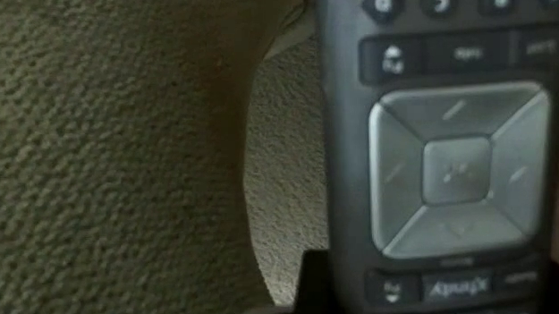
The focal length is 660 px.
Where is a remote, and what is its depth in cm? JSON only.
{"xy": [458, 175], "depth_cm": 12.9}
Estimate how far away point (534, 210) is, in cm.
13.4
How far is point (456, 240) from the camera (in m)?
0.135
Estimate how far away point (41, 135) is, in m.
0.157
